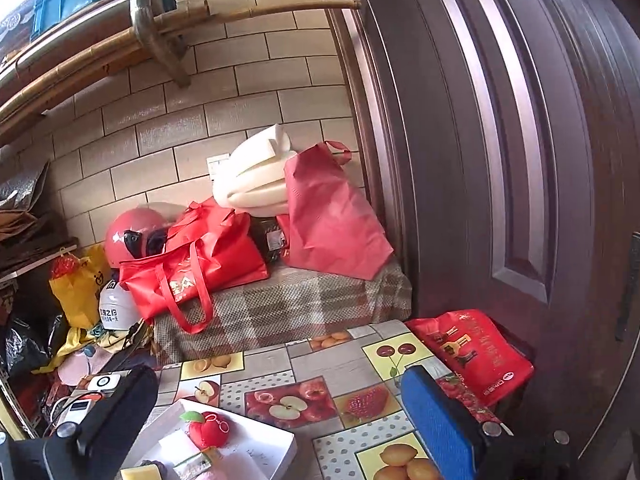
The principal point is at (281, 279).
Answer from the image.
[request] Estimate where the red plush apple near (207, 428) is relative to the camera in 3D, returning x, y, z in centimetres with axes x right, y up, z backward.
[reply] (-11.5, -23.4, -41.5)
